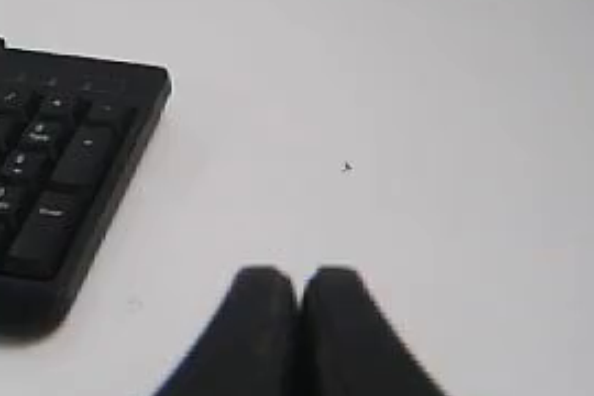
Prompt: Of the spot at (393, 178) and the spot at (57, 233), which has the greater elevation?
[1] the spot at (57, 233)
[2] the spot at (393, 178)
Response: [1] the spot at (57, 233)

